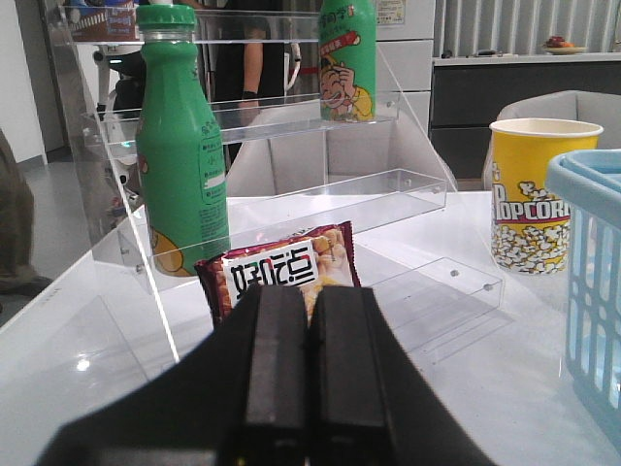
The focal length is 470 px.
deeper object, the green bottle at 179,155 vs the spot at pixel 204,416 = The green bottle at 179,155.
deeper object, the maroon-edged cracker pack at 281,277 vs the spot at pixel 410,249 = The spot at pixel 410,249.
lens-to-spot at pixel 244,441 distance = 2.7 in.
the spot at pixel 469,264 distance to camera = 24.5 in.
